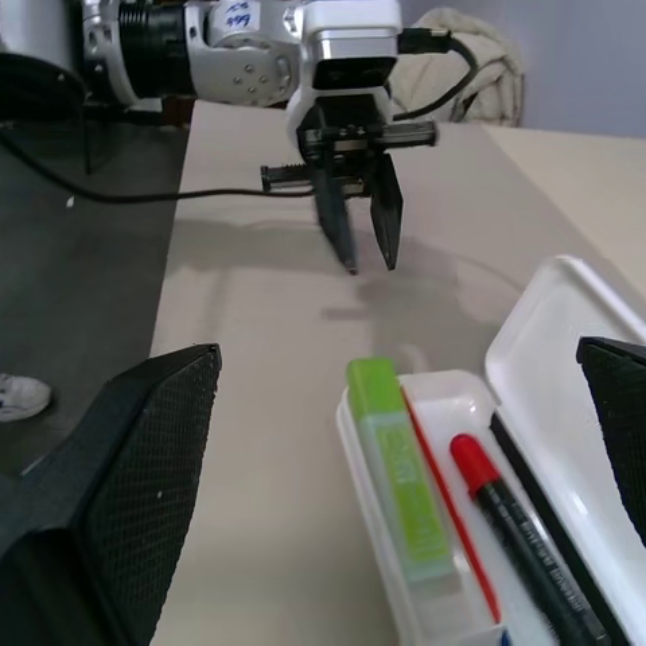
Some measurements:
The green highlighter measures 1.1 in across.
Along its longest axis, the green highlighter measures 4.6 in.
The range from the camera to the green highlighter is 10.9 in.
